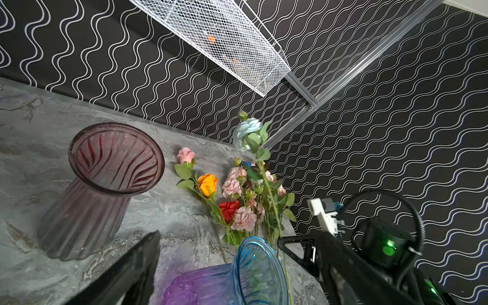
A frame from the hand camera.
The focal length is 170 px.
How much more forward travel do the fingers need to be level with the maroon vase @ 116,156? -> about 5.4 inches
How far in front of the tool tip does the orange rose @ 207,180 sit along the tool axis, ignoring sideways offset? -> about 14.0 inches
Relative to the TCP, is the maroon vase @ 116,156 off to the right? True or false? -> false
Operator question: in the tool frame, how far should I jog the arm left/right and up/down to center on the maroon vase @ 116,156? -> left: 6.6 inches, down: 1.1 inches
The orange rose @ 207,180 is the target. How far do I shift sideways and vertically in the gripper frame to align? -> left: 4.0 inches, down: 9.4 inches
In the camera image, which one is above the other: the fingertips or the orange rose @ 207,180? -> the orange rose @ 207,180
